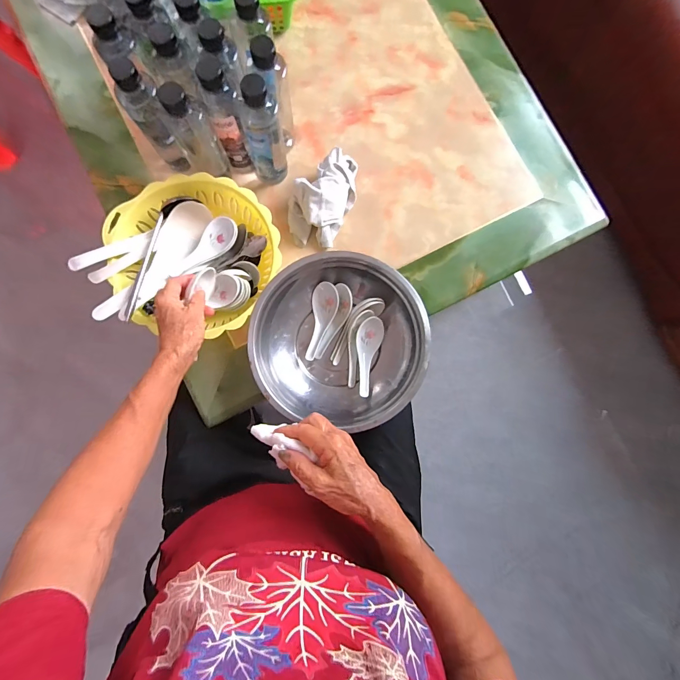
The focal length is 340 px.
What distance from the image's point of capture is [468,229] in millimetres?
592

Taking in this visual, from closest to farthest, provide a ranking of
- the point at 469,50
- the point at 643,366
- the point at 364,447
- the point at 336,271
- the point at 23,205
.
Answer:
the point at 364,447 → the point at 336,271 → the point at 469,50 → the point at 643,366 → the point at 23,205

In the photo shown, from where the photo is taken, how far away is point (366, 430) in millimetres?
482

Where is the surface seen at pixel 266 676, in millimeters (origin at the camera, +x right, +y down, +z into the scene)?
(-47, 215, 218)

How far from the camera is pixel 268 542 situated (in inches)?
13.65

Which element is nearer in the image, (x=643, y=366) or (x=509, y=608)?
(x=643, y=366)

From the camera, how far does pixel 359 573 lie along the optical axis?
0.975 feet

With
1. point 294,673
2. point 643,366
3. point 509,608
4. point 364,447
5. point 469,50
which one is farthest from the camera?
point 509,608

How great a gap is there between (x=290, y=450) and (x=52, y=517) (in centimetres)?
20.4

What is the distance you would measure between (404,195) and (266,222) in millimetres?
247

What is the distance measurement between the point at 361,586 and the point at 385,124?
67.3 centimetres

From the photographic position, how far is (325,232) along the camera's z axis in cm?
56.3

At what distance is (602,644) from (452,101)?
172.5cm

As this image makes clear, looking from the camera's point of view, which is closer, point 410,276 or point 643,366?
point 410,276

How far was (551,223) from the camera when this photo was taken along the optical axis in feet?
1.982

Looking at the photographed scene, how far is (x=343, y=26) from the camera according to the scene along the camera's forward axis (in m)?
0.623

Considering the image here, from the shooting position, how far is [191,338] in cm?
39.9

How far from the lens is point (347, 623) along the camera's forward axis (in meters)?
0.258

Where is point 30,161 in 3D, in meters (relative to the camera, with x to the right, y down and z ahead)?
(-0.947, -0.547, 1.046)

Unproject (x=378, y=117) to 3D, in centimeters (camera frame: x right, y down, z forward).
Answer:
(6.9, -39.6, 60.6)

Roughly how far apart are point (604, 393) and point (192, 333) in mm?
1288

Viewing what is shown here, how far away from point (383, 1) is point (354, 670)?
0.932 meters

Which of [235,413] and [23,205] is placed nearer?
[235,413]
